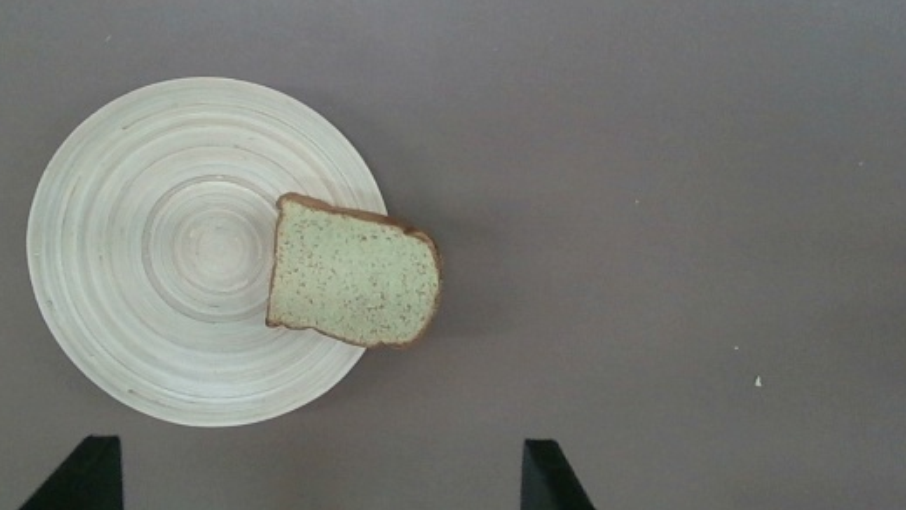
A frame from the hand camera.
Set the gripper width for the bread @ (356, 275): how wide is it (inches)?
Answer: 5.5 inches, roughly.
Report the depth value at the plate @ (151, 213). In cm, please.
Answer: I'd say 57.4 centimeters.
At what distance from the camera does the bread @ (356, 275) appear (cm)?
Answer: I'd say 55.1 centimeters.
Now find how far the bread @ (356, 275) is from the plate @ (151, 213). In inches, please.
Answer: Just about 7.2 inches.
